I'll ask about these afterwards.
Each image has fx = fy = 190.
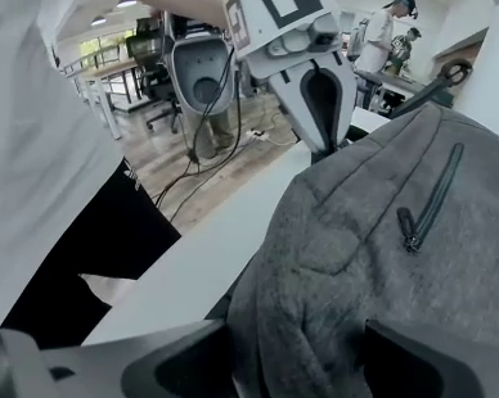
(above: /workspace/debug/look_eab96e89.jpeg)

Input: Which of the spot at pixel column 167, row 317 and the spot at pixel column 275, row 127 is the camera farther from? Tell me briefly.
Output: Farther: the spot at pixel column 275, row 127
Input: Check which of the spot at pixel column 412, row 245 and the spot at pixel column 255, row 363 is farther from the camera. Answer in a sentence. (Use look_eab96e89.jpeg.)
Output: The spot at pixel column 412, row 245, it's more distant.
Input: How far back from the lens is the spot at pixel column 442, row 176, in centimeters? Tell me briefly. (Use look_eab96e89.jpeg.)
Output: Looks like 13.0 cm.
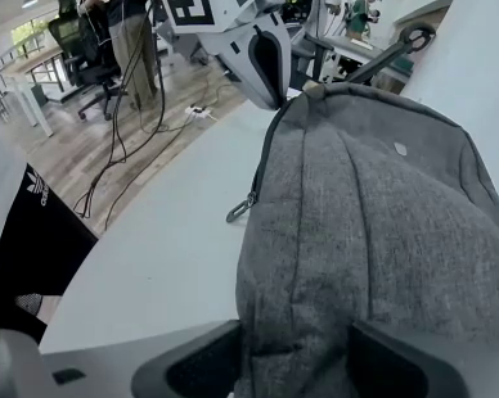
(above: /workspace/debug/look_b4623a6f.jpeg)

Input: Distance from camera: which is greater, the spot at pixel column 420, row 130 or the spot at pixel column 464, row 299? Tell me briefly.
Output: The spot at pixel column 420, row 130, I'd say.
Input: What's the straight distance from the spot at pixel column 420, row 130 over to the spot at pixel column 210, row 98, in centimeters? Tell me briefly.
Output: Around 201.4 cm.
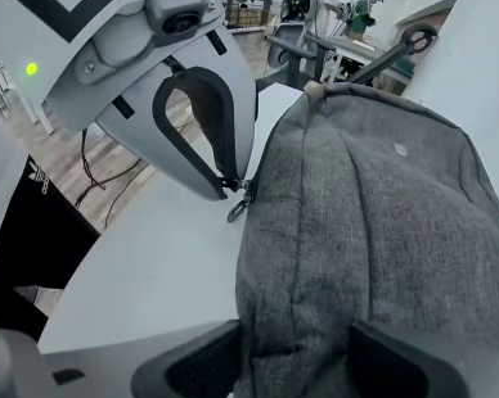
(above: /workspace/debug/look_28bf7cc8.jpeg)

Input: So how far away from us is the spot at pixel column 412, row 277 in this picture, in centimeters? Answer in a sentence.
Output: I'd estimate 7.7 cm.
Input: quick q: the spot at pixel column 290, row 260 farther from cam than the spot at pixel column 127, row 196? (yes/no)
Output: no
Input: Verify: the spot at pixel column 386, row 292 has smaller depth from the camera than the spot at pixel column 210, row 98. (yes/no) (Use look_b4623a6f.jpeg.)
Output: yes
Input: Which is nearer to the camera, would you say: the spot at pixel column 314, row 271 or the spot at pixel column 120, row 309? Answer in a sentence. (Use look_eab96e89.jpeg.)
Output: The spot at pixel column 314, row 271 is closer.
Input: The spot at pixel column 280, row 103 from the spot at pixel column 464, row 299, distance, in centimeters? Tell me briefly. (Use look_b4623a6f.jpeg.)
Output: 27.0 cm or so.
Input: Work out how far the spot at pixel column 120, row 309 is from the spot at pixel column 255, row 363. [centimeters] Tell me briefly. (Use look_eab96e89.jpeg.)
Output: 12.1 cm or so.
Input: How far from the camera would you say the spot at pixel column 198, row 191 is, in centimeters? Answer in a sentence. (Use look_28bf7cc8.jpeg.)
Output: I'd say 15.1 cm.
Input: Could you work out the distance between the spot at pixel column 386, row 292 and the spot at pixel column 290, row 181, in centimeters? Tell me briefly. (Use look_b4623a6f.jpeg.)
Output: Somewhere around 8.9 cm.
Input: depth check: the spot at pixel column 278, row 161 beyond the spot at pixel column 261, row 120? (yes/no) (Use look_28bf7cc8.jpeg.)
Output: no
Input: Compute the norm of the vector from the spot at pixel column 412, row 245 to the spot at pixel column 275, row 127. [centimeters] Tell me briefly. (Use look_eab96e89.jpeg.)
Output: ~207.5 cm
